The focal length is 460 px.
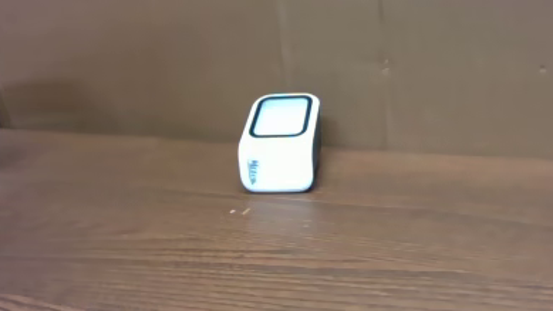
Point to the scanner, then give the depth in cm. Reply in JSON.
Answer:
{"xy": [280, 142], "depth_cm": 54.8}

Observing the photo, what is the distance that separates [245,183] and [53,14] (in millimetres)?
507

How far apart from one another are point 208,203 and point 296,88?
0.714 ft

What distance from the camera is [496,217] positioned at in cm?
44.4

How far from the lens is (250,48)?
68.0 centimetres

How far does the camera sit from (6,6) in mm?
880

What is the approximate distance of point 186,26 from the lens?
716 mm

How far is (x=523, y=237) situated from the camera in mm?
407

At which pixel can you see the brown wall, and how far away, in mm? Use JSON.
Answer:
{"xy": [532, 31], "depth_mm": 500}

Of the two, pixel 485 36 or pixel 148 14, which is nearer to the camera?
pixel 485 36

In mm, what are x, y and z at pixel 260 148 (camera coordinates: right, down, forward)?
(-16, -8, 551)

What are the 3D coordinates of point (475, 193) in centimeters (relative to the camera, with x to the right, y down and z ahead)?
(22.5, 4.3, 49.5)

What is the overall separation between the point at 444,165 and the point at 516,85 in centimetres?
13.1

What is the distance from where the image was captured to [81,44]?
832mm

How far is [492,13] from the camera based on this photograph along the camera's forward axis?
513 mm

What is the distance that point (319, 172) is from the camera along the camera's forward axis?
60.2 cm

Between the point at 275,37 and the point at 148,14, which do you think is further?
the point at 148,14

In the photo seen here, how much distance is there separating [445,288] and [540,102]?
300mm

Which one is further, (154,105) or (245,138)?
(154,105)
